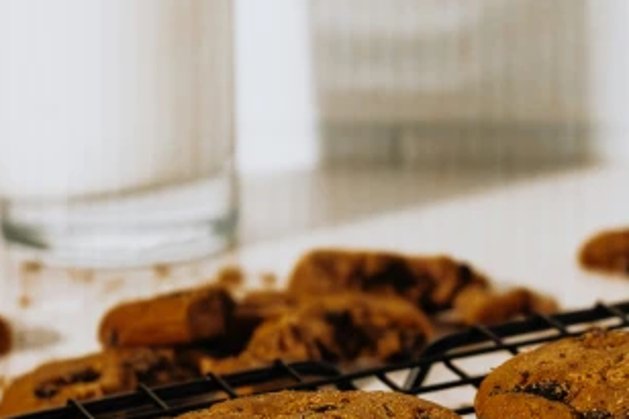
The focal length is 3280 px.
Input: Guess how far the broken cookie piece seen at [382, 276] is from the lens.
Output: 30.2 in
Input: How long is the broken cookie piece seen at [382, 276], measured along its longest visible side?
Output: 1.8 in
